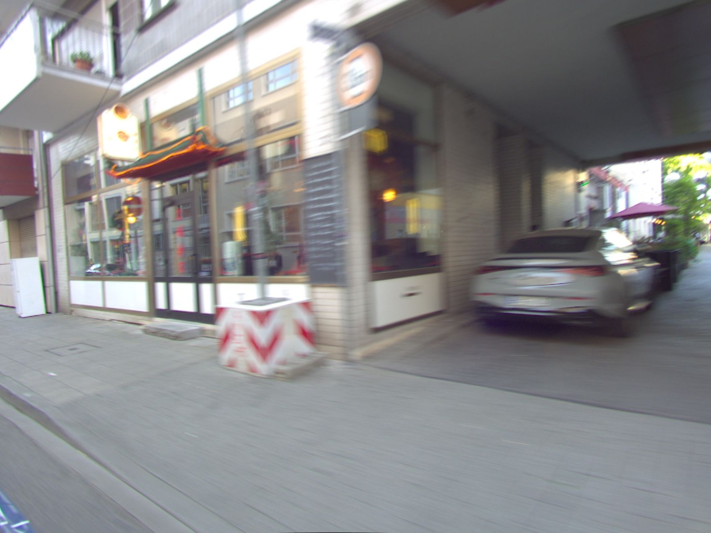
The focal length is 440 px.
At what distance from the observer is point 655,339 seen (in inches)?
225

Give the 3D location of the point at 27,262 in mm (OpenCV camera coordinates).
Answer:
(-8437, -104, 11033)

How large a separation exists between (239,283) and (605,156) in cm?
1330

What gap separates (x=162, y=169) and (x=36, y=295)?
6.75 meters

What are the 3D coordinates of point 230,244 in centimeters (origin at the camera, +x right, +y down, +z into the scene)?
(-188, -32, 659)

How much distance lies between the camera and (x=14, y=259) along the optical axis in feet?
44.2

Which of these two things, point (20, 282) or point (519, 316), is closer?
point (519, 316)

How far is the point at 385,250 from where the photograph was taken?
19.2ft

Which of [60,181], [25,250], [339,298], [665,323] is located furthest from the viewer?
[25,250]

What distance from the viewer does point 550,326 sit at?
5.43 metres

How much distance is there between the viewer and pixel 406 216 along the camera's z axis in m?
7.34

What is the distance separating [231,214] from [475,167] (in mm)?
4305

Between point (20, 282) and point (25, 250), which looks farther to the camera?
point (25, 250)

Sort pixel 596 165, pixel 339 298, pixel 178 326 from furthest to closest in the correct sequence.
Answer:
pixel 596 165, pixel 178 326, pixel 339 298

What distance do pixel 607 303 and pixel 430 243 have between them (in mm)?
2742

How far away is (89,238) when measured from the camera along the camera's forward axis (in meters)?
10.7

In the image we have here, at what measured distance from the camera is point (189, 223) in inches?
321

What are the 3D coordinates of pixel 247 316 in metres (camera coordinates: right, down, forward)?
(-1.18, 0.54, 4.80)

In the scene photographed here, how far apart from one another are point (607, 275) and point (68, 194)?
1171 cm

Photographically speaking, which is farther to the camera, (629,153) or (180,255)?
(629,153)

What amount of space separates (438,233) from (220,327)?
3703mm

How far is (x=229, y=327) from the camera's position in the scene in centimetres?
664

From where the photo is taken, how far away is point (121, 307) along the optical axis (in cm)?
895
